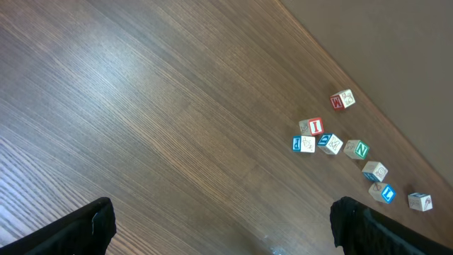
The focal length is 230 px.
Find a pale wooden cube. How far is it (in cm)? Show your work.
Pixel: (420, 202)
Edges: (420, 193), (420, 210)
Apparent size = 210 - 193 = 17 px
Physical size ≈ 3.8 cm
Distance from the camera = focal length * physical size / apparent size = 230 * 3.8 / 17 = 51.4 cm
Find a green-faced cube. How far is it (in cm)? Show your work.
Pixel: (356, 149)
Edges: (352, 158), (360, 140)
Apparent size = sqrt((360 - 352)^2 + (158 - 140)^2) = 20 px
Physical size ≈ 4.0 cm
Distance from the camera = focal length * physical size / apparent size = 230 * 4.0 / 20 = 46.0 cm
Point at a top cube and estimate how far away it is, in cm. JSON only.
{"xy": [342, 99], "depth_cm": 45.9}
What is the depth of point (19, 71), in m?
0.343
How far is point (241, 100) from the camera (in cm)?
43.5
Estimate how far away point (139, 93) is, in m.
0.387
